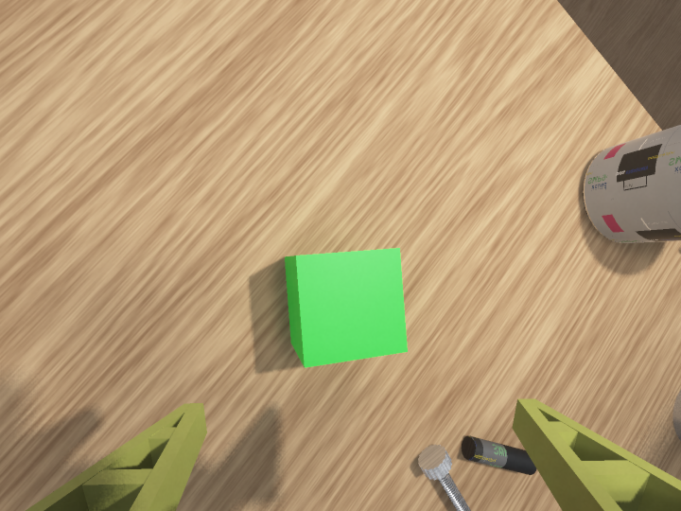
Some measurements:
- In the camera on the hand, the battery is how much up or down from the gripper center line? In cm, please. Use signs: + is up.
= -12.6
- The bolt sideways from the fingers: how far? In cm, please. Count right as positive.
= +5.6
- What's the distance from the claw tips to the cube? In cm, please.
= 8.0
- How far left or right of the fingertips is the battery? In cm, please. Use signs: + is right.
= +9.8
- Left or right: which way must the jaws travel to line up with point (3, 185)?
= left
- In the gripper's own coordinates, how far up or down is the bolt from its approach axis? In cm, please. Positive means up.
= -12.0
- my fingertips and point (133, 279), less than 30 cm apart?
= Yes.
